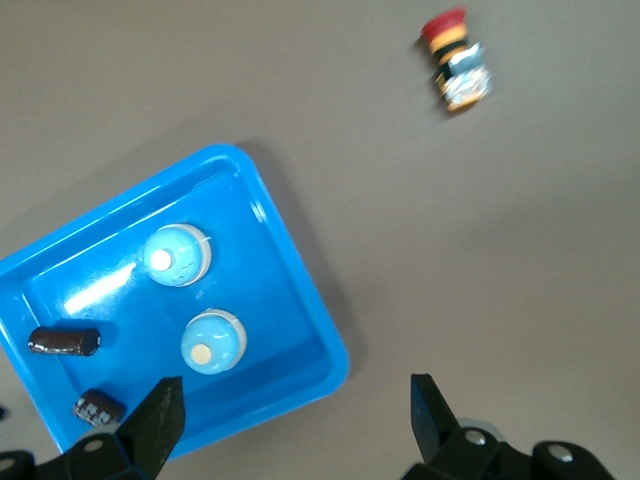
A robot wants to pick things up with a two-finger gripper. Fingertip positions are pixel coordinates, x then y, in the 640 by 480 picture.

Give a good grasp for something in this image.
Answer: [[73, 358], [74, 312]]

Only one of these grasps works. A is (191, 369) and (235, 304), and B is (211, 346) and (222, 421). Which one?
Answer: A

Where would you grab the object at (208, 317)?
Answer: [[174, 343], [259, 340]]

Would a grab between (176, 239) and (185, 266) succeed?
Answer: No

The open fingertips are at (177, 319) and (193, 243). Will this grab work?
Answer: No

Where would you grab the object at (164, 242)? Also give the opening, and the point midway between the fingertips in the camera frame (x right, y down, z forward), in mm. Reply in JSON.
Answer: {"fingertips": [[168, 213], [193, 292]], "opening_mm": 82, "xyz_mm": [-140, 12, 384]}

